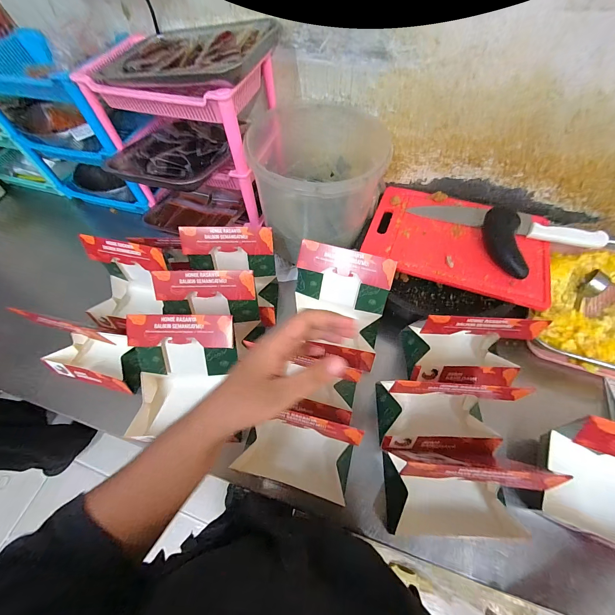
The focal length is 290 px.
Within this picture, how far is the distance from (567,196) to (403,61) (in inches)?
16.17

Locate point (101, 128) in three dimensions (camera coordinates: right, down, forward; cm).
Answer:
(-41.5, -35.9, 59.0)

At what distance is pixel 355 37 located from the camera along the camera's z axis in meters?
0.490

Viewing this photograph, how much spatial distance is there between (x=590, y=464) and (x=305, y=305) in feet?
1.701

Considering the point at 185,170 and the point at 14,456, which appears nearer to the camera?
the point at 185,170

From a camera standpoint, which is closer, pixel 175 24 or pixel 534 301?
pixel 534 301

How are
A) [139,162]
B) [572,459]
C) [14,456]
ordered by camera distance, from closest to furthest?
[572,459]
[139,162]
[14,456]

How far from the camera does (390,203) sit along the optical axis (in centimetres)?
66.0

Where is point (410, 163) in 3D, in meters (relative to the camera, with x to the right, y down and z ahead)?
(0.223, -0.312, 0.634)

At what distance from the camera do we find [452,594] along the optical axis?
57.8 centimetres

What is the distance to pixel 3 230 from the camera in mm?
876

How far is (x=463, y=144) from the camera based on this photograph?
568 mm

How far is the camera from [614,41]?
0.398 meters

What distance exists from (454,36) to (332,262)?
15.06 inches

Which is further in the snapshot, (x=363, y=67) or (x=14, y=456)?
(x=14, y=456)

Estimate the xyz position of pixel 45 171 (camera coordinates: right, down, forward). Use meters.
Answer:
(-0.703, -0.364, 0.788)

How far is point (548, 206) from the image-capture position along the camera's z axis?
61.3 centimetres

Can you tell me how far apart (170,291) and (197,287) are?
49 mm

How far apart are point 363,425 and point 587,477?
34.0cm

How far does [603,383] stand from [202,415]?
0.654 m

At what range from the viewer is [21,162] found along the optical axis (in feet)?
2.830

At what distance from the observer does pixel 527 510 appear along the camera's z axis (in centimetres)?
42.2

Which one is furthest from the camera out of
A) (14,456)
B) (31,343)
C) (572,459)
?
(14,456)
